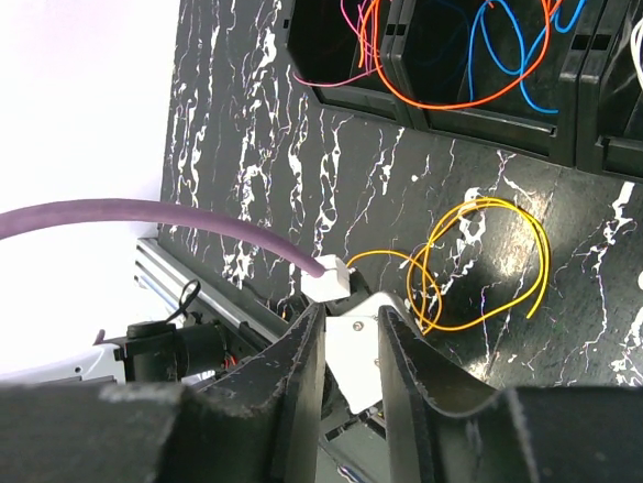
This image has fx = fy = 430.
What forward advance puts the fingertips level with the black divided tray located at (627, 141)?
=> 107 millimeters.
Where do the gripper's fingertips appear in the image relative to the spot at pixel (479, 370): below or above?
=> Above.
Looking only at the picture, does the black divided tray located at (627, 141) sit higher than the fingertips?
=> Yes.
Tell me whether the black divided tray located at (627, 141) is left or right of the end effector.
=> Right.
